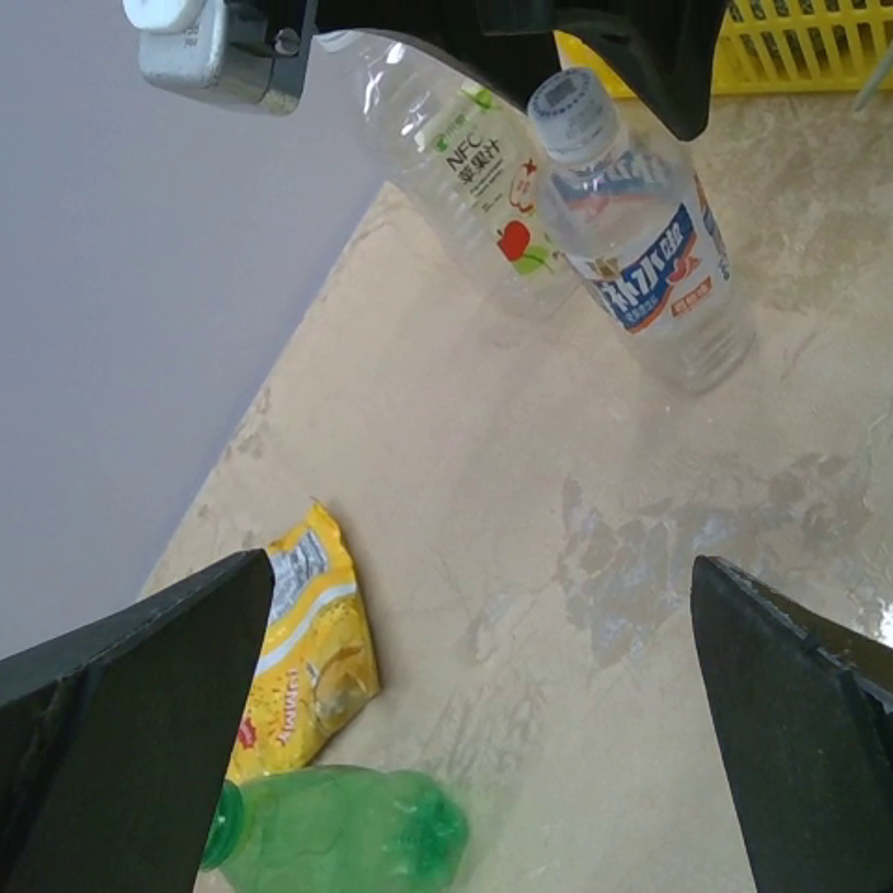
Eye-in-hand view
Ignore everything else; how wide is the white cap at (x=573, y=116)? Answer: 0.030 metres.
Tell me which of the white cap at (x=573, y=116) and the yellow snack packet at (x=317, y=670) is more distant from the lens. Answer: The yellow snack packet.
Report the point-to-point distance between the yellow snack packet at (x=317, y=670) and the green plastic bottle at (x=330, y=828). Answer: 0.147 metres.
